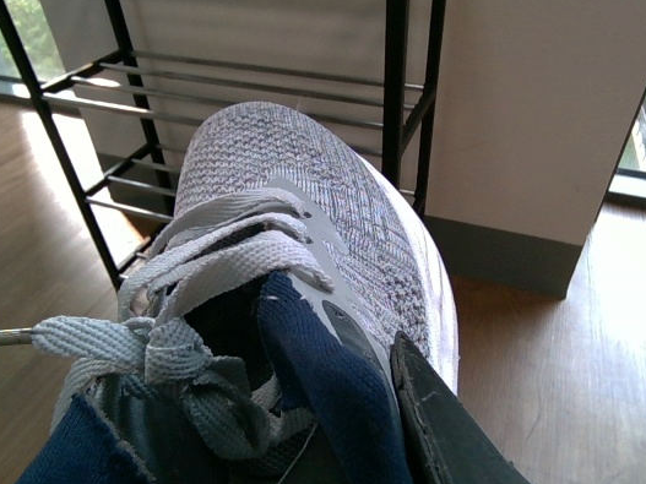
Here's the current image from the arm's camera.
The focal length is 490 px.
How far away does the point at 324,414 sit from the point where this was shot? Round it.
7 cm
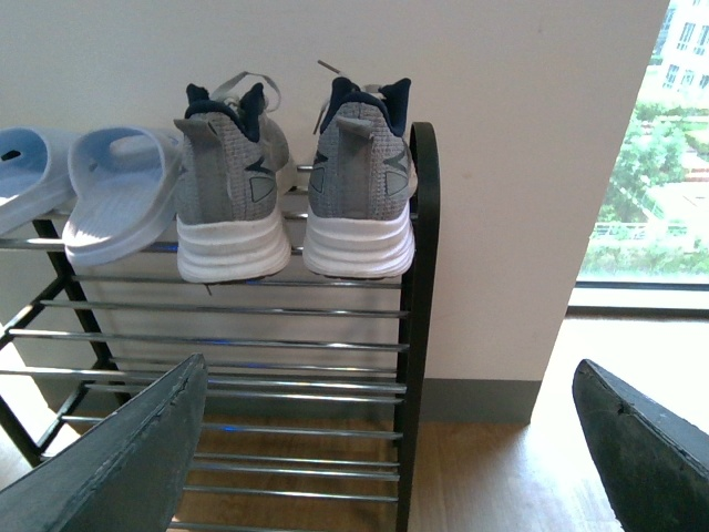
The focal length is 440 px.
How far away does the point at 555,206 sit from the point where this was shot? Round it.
52 cm
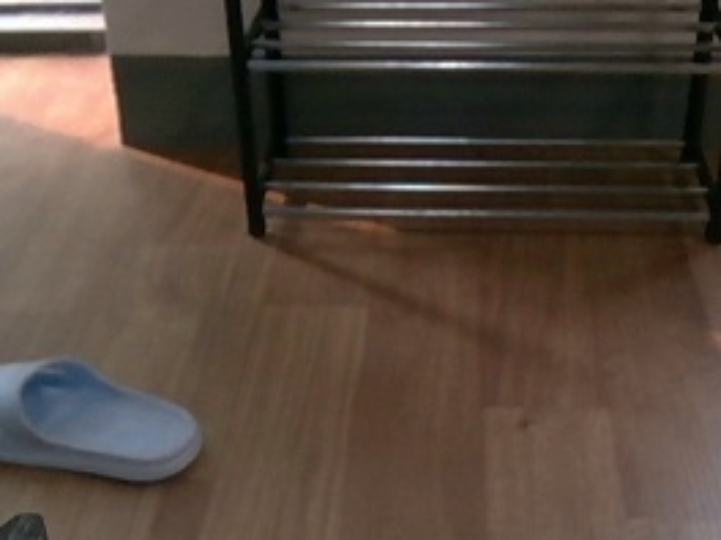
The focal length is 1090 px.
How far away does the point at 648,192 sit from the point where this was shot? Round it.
119 cm
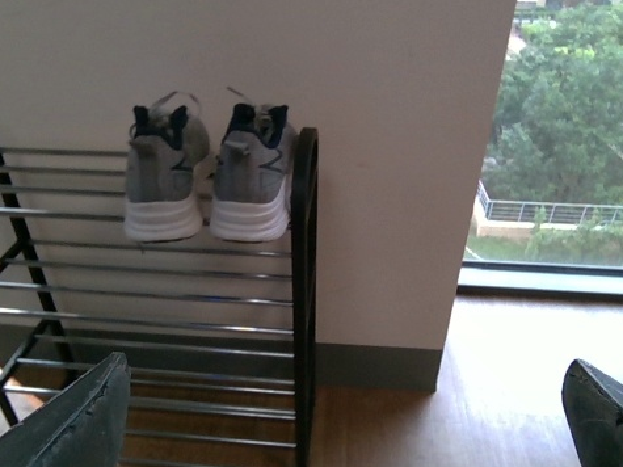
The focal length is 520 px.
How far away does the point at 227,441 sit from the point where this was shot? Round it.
86 cm
